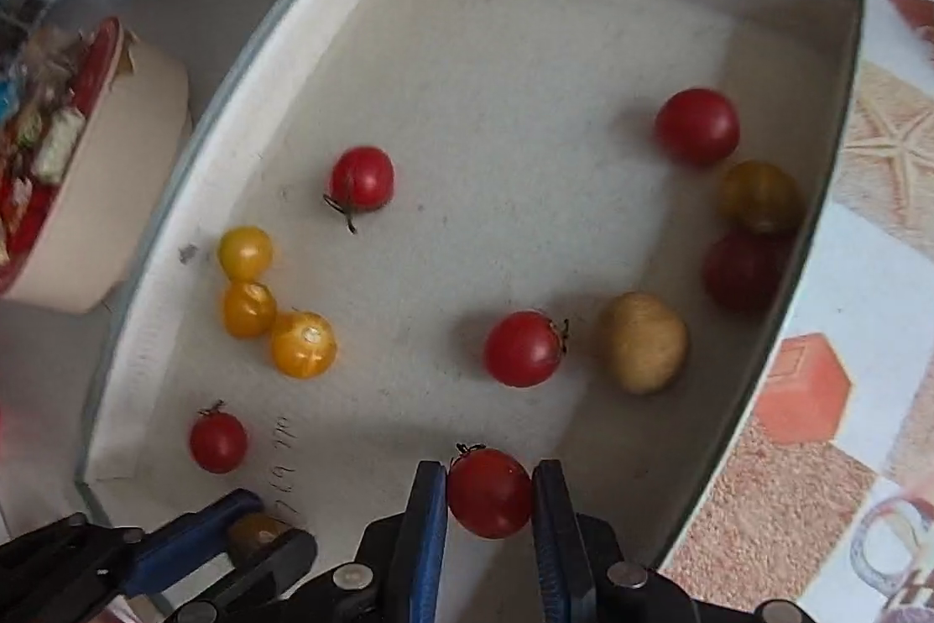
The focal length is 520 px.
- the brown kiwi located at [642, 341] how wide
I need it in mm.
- About 23mm, judging by the image.
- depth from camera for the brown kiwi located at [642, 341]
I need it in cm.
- I'd estimate 11.5cm.
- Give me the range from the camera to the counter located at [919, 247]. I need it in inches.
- The depth is 4.4in.
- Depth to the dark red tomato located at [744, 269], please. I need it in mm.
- Estimated at 116mm.
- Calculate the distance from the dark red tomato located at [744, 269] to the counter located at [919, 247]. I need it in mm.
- About 67mm apart.
